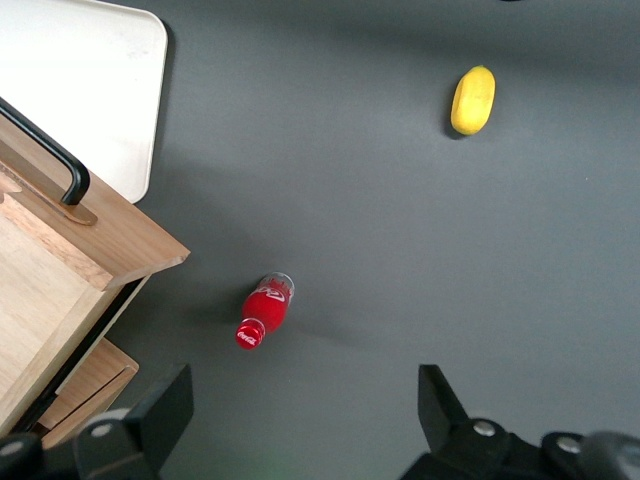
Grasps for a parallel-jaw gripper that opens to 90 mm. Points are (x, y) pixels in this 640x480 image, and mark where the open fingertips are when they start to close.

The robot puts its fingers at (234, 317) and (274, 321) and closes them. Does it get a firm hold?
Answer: Yes

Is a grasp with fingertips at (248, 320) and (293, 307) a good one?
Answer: No

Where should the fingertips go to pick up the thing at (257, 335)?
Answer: [[234, 316], [273, 336]]

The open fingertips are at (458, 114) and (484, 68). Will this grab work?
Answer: No

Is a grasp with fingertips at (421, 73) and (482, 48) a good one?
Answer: No

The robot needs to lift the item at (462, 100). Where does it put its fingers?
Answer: [[442, 93], [494, 111]]

